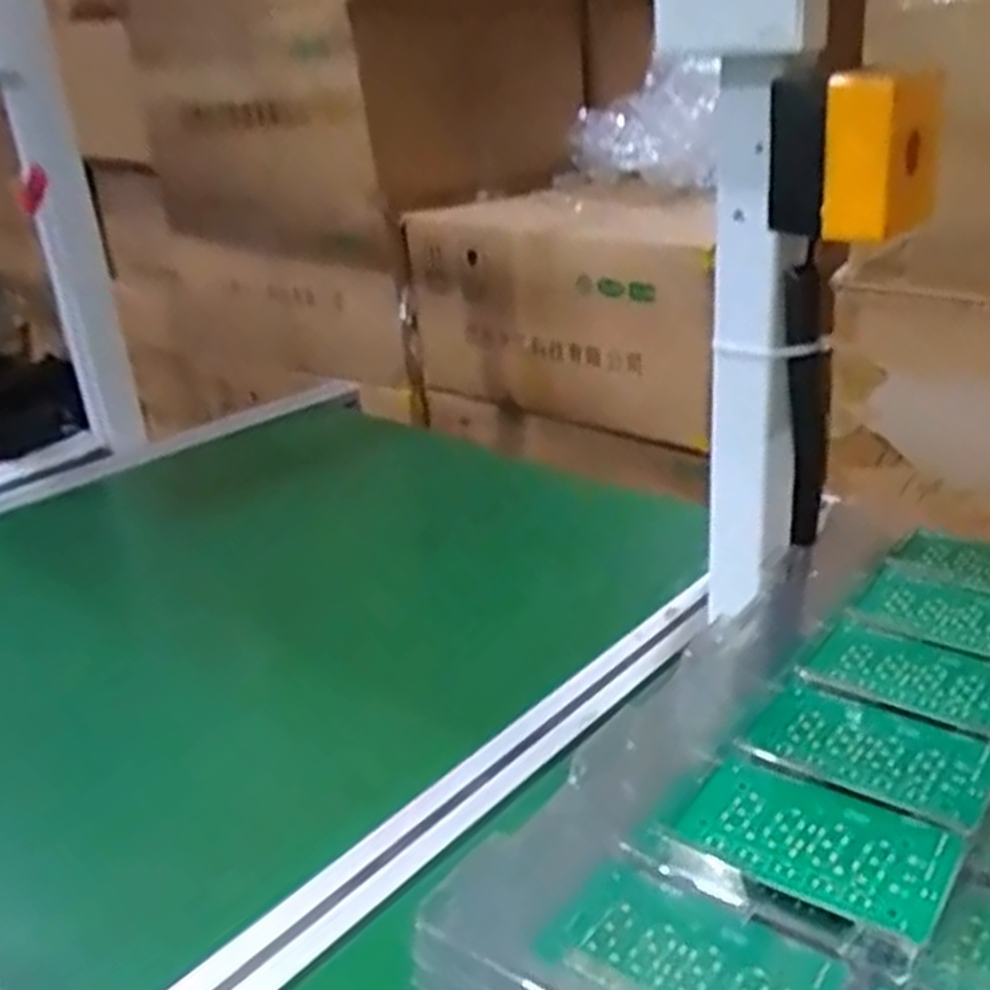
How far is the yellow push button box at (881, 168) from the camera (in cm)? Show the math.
Edge pixels: (886, 71), (876, 244)
True size ≈ 8.7 cm
Apparent size = √((886 − 876)² + (244 − 71)²) = 173 px
Focal length ≈ 990 px
Depth = focal length × true size ÷ apparent size = 990 × 8.7 ÷ 173 = 49.8 cm
